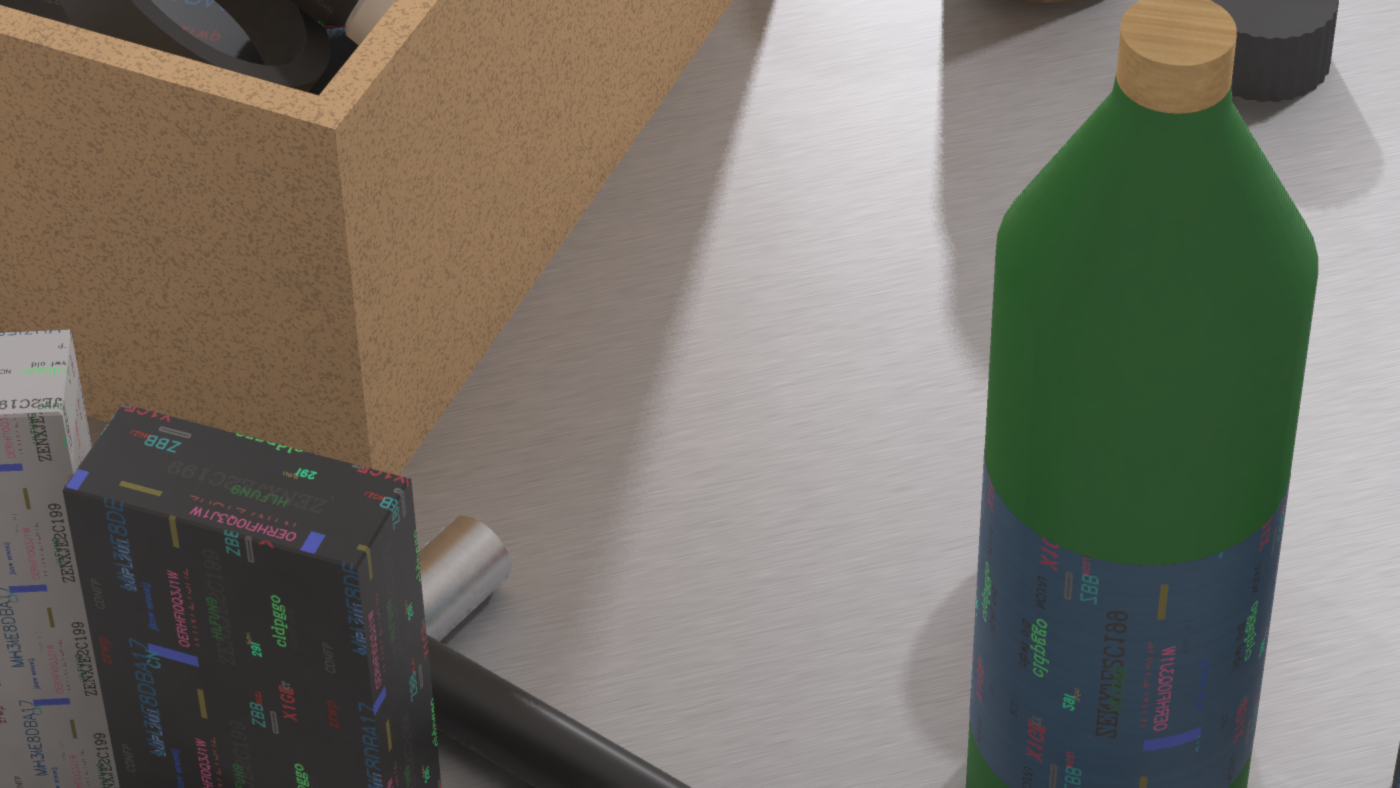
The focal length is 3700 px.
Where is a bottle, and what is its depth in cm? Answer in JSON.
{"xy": [1139, 432], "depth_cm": 99.9}
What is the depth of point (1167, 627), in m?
1.053
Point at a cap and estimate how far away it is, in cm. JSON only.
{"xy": [1281, 46], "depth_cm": 140.0}
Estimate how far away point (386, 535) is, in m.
1.027
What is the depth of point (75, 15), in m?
1.232
